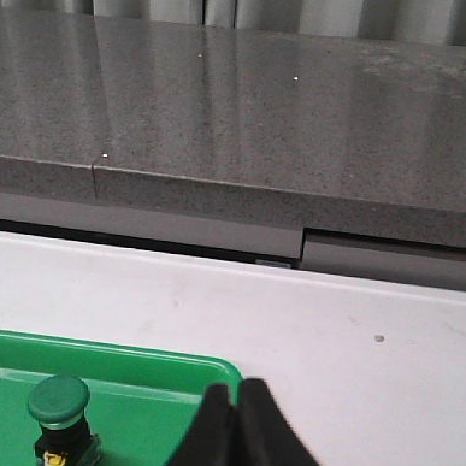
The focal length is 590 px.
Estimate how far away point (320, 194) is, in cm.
57.3
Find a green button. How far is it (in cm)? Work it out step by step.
Position in the image: (59, 399)
Edges: (33, 389), (83, 411)
Size in pixels = √((83 − 33)² + (411 − 389)²) = 55 px
Actual size ≈ 3.7 cm
Depth = focal length × actual size / size in pixels = 590 × 3.7 / 55 = 39.7 cm
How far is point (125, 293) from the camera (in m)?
0.589
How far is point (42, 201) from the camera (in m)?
0.652
